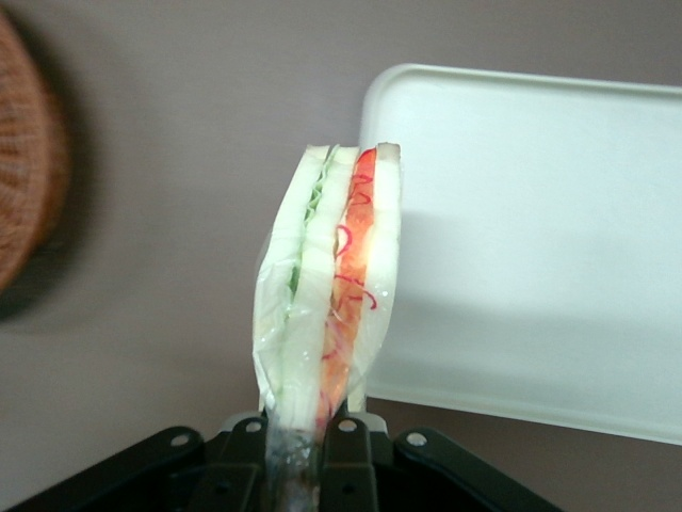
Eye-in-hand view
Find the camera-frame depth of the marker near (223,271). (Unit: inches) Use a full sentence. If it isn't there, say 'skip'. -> skip
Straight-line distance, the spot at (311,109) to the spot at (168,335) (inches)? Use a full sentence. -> The real-world distance between the spot at (311,109) and the spot at (168,335) is approximately 9.1 inches.
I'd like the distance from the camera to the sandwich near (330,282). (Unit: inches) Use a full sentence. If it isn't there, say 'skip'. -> The sandwich near (330,282) is at a depth of 5.3 inches.
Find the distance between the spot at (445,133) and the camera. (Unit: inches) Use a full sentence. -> The photo places the spot at (445,133) at a depth of 12.5 inches.
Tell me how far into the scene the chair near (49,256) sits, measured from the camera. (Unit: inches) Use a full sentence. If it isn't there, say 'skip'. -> skip
